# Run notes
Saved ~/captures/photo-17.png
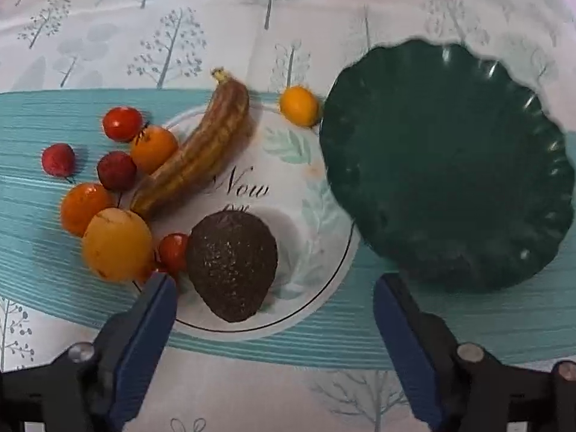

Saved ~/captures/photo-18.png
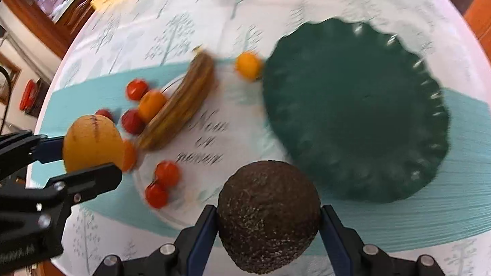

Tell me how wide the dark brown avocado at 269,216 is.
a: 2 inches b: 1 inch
a
